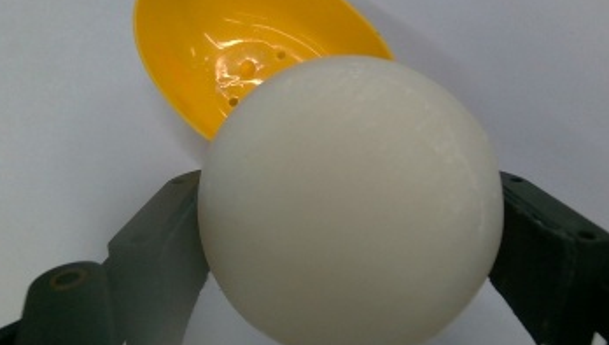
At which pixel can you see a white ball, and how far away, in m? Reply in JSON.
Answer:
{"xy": [350, 205], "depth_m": 0.070}

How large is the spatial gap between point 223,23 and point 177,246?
0.470 feet

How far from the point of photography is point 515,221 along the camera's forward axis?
79 mm

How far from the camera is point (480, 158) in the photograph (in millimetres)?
72

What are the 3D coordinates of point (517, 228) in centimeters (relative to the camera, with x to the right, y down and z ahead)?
(4.4, 1.2, 7.9)

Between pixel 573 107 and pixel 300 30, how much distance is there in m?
0.137

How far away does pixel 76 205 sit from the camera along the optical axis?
0.673ft

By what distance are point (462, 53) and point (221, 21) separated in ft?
0.402

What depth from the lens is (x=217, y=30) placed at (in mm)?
186

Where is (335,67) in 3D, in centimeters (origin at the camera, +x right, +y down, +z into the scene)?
(0.6, -2.0, 7.4)

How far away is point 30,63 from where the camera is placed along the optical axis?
23.0cm

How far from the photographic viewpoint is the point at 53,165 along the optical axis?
0.212m

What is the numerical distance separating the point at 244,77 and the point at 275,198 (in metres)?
0.129

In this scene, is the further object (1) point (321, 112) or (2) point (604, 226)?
(2) point (604, 226)

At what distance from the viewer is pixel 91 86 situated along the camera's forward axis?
0.220 meters

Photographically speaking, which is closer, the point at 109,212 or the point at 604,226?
the point at 604,226

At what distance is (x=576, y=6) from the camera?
0.622 feet

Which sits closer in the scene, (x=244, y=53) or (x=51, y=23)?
(x=244, y=53)
